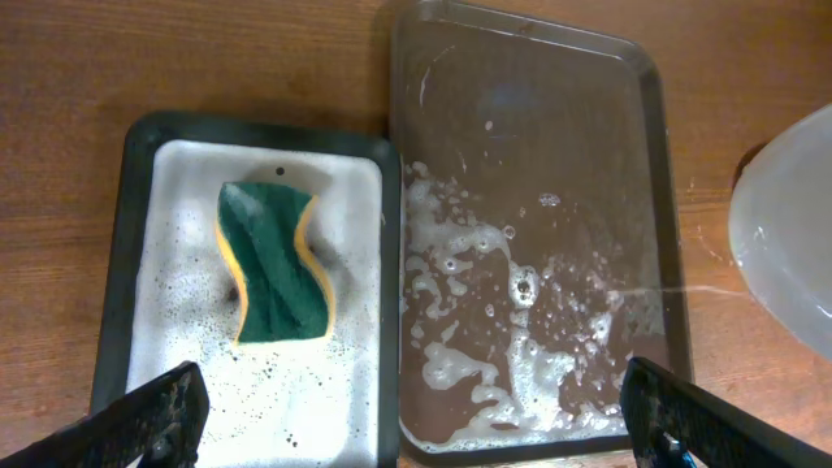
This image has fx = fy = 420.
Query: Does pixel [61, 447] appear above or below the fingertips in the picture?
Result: below
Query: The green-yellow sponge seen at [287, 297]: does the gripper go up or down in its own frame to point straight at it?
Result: down
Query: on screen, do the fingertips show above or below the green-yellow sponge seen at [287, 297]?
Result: below
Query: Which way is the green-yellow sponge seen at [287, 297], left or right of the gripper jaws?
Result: left
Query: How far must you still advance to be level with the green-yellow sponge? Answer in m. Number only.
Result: 0.175
